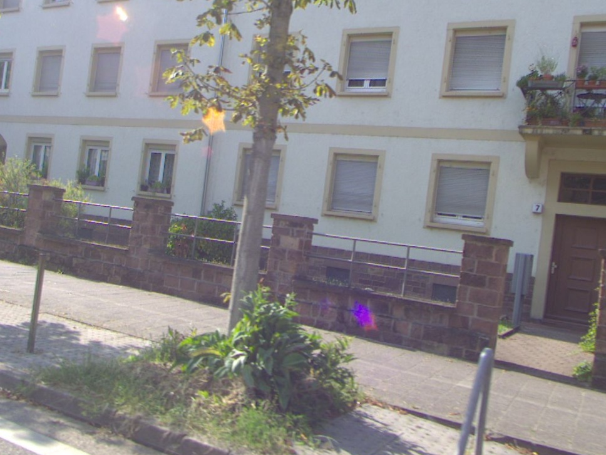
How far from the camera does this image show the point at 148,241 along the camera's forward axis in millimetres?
10858

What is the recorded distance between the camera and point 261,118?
5275mm

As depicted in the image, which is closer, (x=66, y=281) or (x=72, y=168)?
(x=66, y=281)

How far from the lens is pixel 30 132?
21.2 metres

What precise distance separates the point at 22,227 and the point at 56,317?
7102mm

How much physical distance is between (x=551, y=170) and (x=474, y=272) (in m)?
6.43

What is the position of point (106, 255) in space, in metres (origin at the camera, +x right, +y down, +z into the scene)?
(-3.66, 0.50, 11.26)

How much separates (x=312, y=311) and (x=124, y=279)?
3.80 meters

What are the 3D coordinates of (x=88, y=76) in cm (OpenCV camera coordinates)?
(-715, -484, 2014)

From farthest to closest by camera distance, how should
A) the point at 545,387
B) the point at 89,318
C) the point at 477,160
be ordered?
the point at 477,160 > the point at 89,318 > the point at 545,387

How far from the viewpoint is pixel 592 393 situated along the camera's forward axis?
23.8 ft

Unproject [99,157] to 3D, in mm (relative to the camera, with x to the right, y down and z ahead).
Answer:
(-6718, -2218, 19968)

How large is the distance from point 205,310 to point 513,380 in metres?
4.42

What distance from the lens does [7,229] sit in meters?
12.5

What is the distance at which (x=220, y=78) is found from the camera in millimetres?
5651

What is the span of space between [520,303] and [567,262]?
1601 millimetres

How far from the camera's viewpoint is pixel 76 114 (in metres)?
20.3

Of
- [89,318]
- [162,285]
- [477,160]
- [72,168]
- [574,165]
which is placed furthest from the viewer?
[72,168]

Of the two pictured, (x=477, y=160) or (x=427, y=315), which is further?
(x=477, y=160)

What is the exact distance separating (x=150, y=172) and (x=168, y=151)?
100cm

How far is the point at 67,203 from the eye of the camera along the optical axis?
46.5 feet

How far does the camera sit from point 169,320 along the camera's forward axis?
820 cm

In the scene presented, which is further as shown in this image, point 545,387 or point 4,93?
point 4,93
